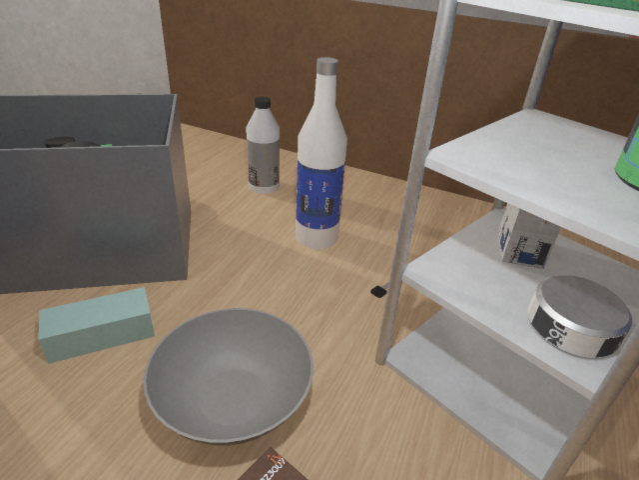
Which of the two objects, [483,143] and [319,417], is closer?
[483,143]

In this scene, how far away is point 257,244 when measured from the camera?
2.659 ft

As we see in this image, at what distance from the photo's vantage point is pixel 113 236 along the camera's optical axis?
2.161 feet

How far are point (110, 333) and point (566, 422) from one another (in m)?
0.56

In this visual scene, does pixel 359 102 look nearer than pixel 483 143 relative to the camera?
No

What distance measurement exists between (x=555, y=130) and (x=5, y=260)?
71.5 cm

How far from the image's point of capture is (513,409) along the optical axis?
1.822 ft

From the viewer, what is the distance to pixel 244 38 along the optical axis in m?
1.02

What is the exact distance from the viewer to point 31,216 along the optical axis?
61.9cm

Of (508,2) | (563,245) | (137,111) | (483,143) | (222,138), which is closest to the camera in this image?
(508,2)

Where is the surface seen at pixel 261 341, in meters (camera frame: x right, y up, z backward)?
(-0.074, -0.128, -0.599)

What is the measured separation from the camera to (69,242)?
651 mm

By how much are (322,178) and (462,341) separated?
312mm

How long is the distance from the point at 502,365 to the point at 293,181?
1.853 feet

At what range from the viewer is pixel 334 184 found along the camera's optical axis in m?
0.75

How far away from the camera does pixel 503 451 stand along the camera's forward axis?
51.2cm

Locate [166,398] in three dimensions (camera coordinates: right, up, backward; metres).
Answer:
(-0.169, -0.174, -0.522)
